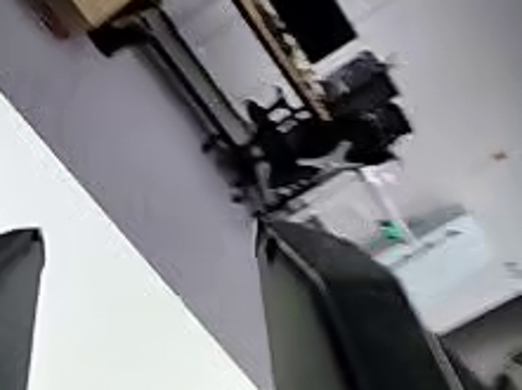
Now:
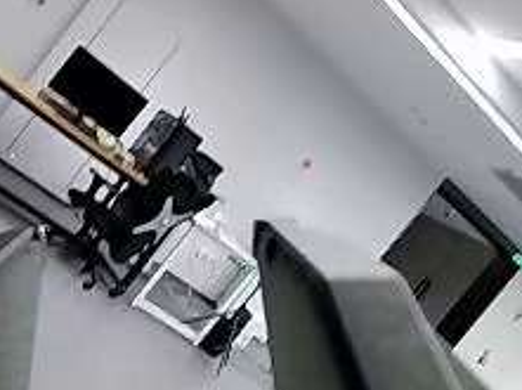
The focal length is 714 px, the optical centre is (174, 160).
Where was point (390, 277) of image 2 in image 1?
on the gripper
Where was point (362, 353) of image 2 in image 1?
on the gripper
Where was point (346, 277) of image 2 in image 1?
on the gripper
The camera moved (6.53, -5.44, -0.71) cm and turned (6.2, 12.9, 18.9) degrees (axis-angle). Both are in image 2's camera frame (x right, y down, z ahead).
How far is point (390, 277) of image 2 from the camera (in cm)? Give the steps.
In image 1: it moves with the camera, so can't triangulate
Estimated depth ≈ 7.6 cm
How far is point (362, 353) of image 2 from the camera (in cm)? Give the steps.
In image 1: it moves with the camera, so can't triangulate
Estimated depth ≈ 6.4 cm
